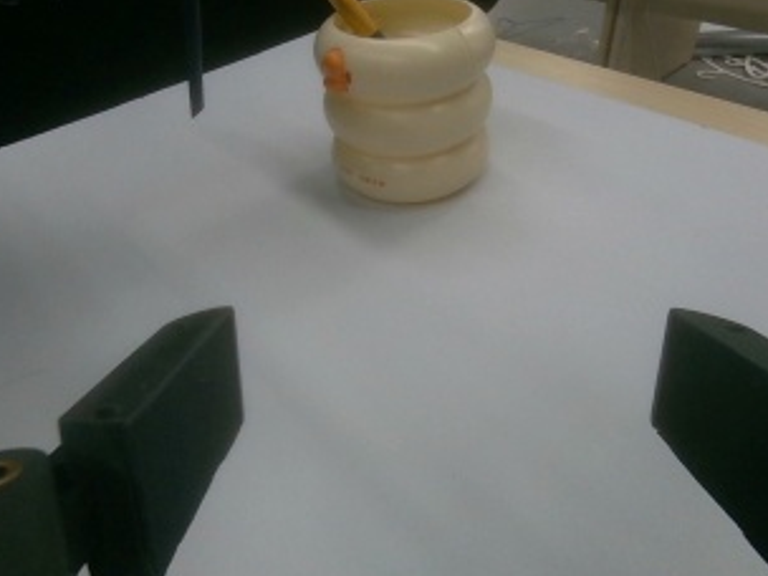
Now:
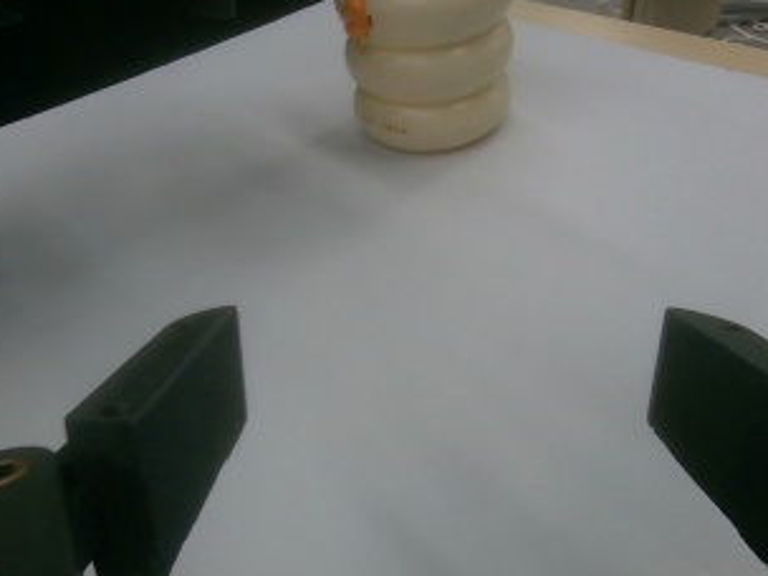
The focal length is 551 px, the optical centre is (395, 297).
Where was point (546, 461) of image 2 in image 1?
[521, 546]
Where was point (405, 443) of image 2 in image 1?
[376, 524]
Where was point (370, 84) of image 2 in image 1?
[348, 136]
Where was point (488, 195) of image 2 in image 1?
[466, 252]
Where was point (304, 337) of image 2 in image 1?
[275, 403]
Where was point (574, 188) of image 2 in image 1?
[552, 246]
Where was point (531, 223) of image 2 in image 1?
[509, 283]
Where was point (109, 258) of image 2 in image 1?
[76, 311]
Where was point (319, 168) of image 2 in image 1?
[296, 216]
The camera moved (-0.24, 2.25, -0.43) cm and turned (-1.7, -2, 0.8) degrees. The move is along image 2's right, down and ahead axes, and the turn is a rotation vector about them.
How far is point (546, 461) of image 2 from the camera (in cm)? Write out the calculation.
Same point in image 1: (521, 546)
Lens distortion: small
With the camera's turn undone = (521, 546) rotated by (1.7, 2, -0.8) degrees = (543, 527)
Disparity in y = 527 - 461 = 66 px
Pixels from centre = 527 - 297 = 230 px
Depth = (focal length × move down - pixels from centre × move ahead) / disparity = (551 × 2.25 - 230 × (-0.43)) / 66 = (1239.75 - (-98.9)) / 66 = 1338.65 / 66 = 20.3 cm
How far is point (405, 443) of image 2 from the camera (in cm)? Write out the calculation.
Same point in image 1: (376, 524)
Lens distortion: small
With the camera's turn undone = (376, 524) rotated by (1.7, 2, -0.8) degrees = (398, 505)
Disparity in y = 505 - 443 = 62 px
Pixels from centre = 505 - 297 = 208 px
Depth = (focal length × move down - pixels from centre × move ahead) / disparity = (551 × 2.25 - 208 × (-0.43)) / 62 = (1239.75 - (-89.44)) / 62 = 1329.19 / 62 = 21.4 cm
